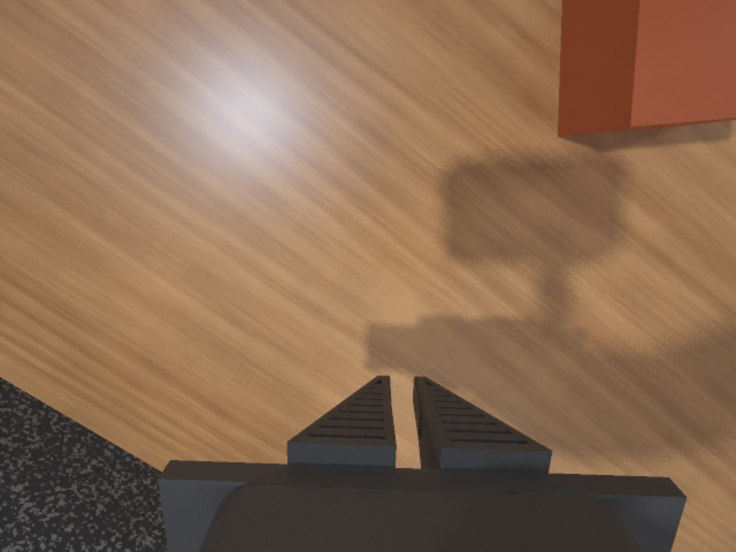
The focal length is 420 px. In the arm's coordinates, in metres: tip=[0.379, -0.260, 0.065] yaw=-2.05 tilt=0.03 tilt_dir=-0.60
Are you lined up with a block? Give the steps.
Block: at (645, 64)
Spot straight below the gripper: (392, 311)
Error right in the picture ≈ 0.068 m
Error up in the picture ≈ 0.096 m
Picture right, in the arm's axes = (cos(yaw), sin(yaw)) = (cos(-2.05), sin(-2.05)) = (-0.461, -0.887)
Picture up, in the arm's axes = (-sin(yaw), cos(yaw)) = (0.887, -0.461)
Move = error right · picture right + error up · picture up = 0.068 · (-0.461, -0.887) + 0.096 · (0.887, -0.461) = (0.054, -0.105) m
New position = tip + move = (0.379, -0.260) + (0.054, -0.105) = (0.433, -0.365) m
Length of the move = √(0.054² + (-0.105)²) = 0.118 m
Lined up (within 0.02 m)? 0.118 ≥ 0.02, so no
